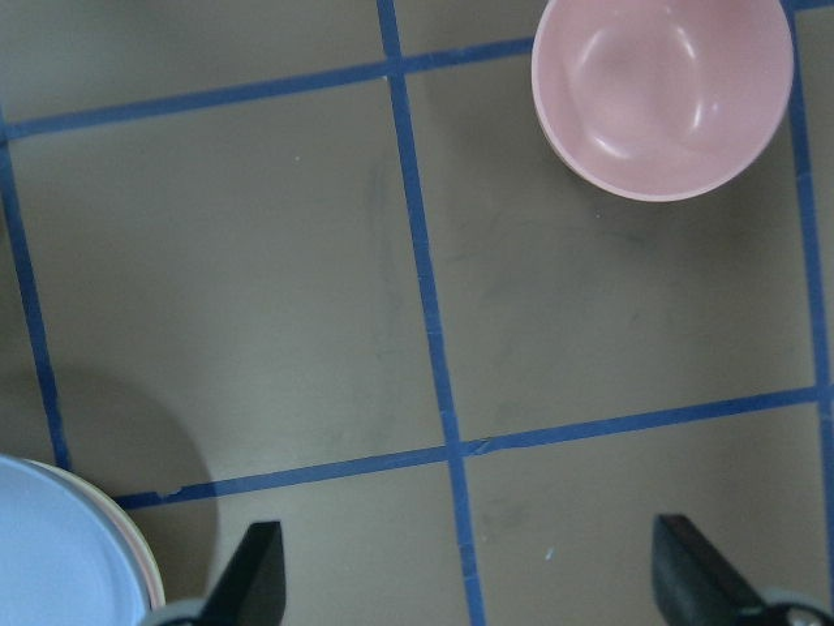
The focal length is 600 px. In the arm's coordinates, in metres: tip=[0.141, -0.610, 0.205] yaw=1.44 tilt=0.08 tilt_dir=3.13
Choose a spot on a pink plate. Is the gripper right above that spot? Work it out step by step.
Pink plate: pixel (661, 94)
Going straight down, the gripper lands at: (444, 402)
Gap right in the picture ≈ 0.133 m
Gap up in the picture ≈ 0.184 m
Picture right, in the arm's axes = (cos(yaw), sin(yaw)) = (cos(1.44), sin(1.44)) = (0.130, 0.991)
Picture up, in the arm's axes = (-sin(yaw), cos(yaw)) = (-0.991, 0.130)
Move = gap right · picture right + gap up · picture up = 0.133 · (0.130, 0.991) + 0.184 · (-0.991, 0.130) = (-0.165, 0.156) m
Target = tip + move = (0.141, -0.610) + (-0.165, 0.156) = (-0.024, -0.454) m
Distance to move = √((-0.165)² + 0.156²) = 0.227 m
Lined up (within 0.02 m)? 0.227 ≥ 0.02, so no
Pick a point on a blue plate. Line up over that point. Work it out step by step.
Blue plate: pixel (71, 573)
Going straight down, the gripper lands at: (444, 402)
Gap right in the picture ≈ -0.238 m
Gap up in the picture ≈ -0.103 m
Picture right, in the arm's axes = (cos(yaw), sin(yaw)) = (cos(1.44), sin(1.44)) = (0.130, 0.991)
Picture up, in the arm's axes = (-sin(yaw), cos(yaw)) = (-0.991, 0.130)
Move = gap right · picture right + gap up · picture up = -0.238 · (0.130, 0.991) + (-0.103) · (-0.991, 0.130) = (0.071, -0.249) m
Target = tip + move = (0.141, -0.610) + (0.071, -0.249) = (0.212, -0.859) m
Distance to move = √(0.071² + (-0.249)²) = 0.259 m
Already lined up (within 0.02 m)? 0.259 ≥ 0.02, so no
